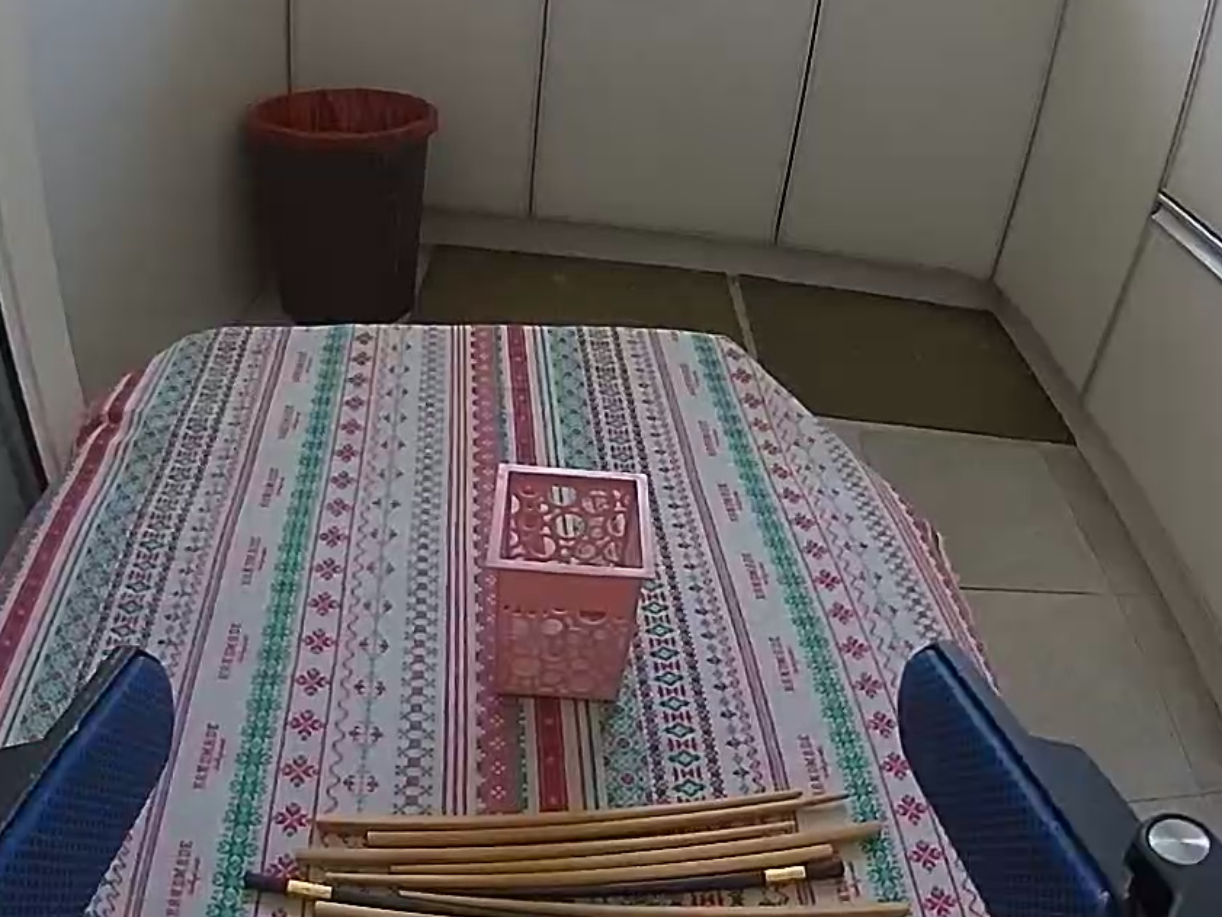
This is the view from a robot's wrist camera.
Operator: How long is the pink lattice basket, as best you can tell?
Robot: 120 millimetres
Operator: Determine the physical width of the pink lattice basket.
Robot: 69 millimetres
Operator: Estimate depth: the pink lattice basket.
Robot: 429 millimetres
